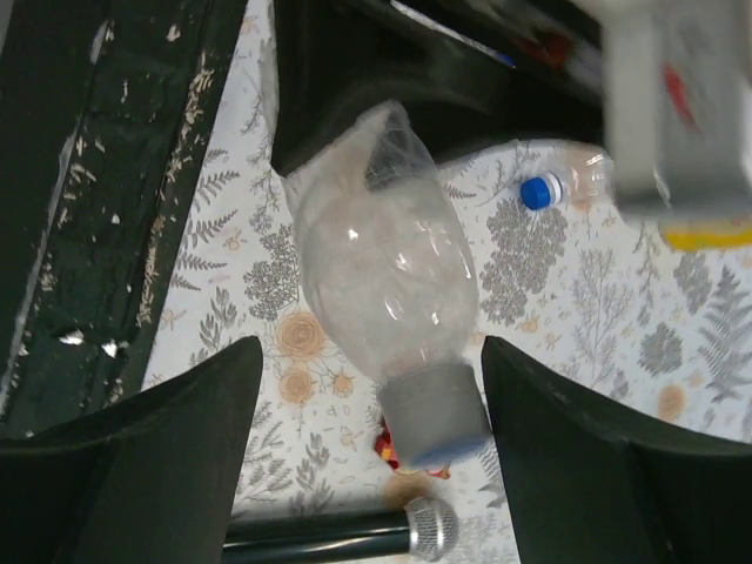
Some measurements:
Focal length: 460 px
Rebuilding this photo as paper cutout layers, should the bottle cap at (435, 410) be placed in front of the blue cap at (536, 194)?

Yes

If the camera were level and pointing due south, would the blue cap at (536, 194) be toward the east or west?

West

